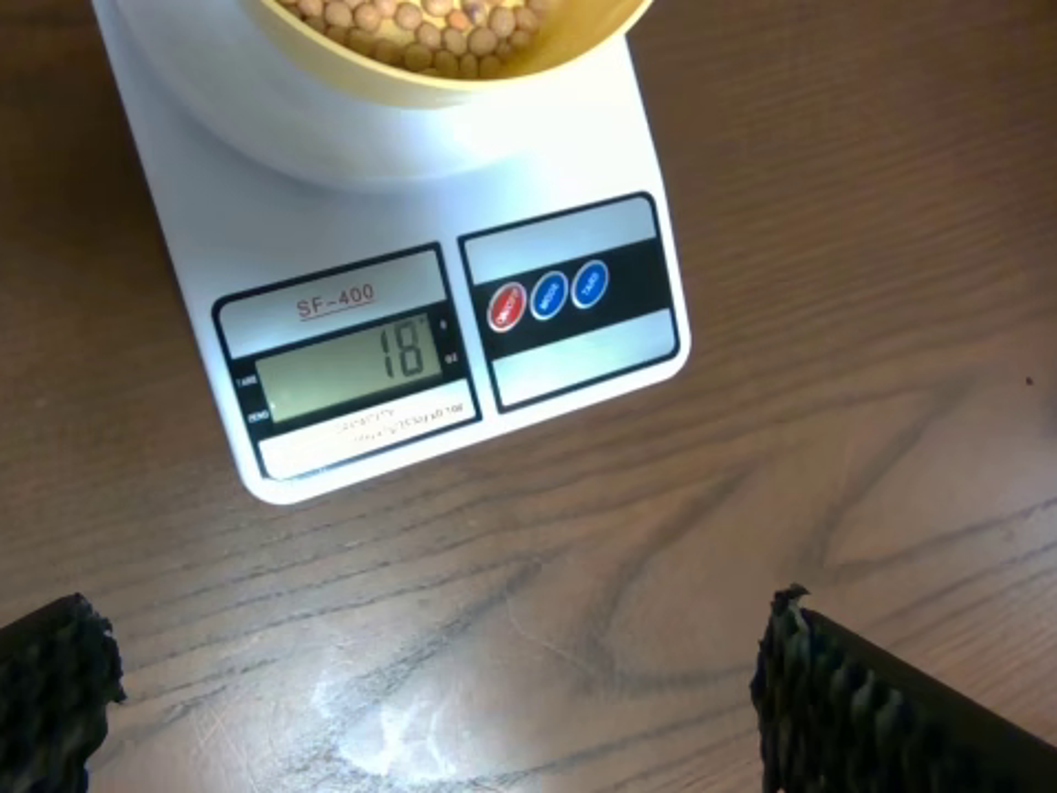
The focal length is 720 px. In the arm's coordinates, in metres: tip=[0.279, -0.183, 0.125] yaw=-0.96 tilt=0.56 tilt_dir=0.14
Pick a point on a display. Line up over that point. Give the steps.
Display: pixel (379, 360)
Going straight down, the gripper lands at: (322, 518)
Gap right in the image ~ 0.014 m
Gap up in the image ~ 0.049 m
Image right, in the arm's axes = (cos(yaw), sin(yaw)) = (cos(-0.96), sin(-0.96)) = (0.574, -0.819)
Image up, in the arm's axes = (-sin(yaw), cos(yaw)) = (0.819, 0.574)
Move = gap right * image right + gap up * image up = 0.014 * (0.574, -0.819) + 0.049 * (0.819, 0.574) = (0.048, 0.017) m
New position = tip + move = (0.279, -0.183) + (0.048, 0.017) = (0.327, -0.166) m
Length of the move = sqrt(0.048**2 + 0.017**2) = 0.051 m
Already lined up (within 0.02 m)? 0.051 >= 0.02, so no
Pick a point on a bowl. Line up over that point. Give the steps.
Bowl: pixel (375, 78)
Going straight down, the gripper lands at: (322, 518)
Gap right in the image ~ 0.000 m
Gap up in the image ~ 0.101 m
Image right, in the arm's axes = (cos(yaw), sin(yaw)) = (cos(-0.96), sin(-0.96)) = (0.574, -0.819)
Image up, in the arm's axes = (-sin(yaw), cos(yaw)) = (0.819, 0.574)
Move = gap right * image right + gap up * image up = 0.000 * (0.574, -0.819) + 0.101 * (0.819, 0.574) = (0.083, 0.058) m
New position = tip + move = (0.279, -0.183) + (0.083, 0.058) = (0.362, -0.125) m
Length of the move = sqrt(0.083**2 + 0.058**2) = 0.101 m
Already lined up (within 0.02 m)? 0.101 >= 0.02, so no
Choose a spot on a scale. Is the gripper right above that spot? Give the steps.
Scale: pixel (423, 252)
Going straight down, the gripper lands at: (322, 518)
Gap right in the image ~ 0.025 m
Gap up in the image ~ 0.080 m
Image right, in the arm's axes = (cos(yaw), sin(yaw)) = (cos(-0.96), sin(-0.96)) = (0.574, -0.819)
Image up, in the arm's axes = (-sin(yaw), cos(yaw)) = (0.819, 0.574)
Move = gap right * image right + gap up * image up = 0.025 * (0.574, -0.819) + 0.080 * (0.819, 0.574) = (0.080, 0.025) m
New position = tip + move = (0.279, -0.183) + (0.080, 0.025) = (0.359, -0.158) m
Length of the move = sqrt(0.080**2 + 0.025**2) = 0.084 m
Lined up (within 0.02 m)? 0.084 >= 0.02, so no
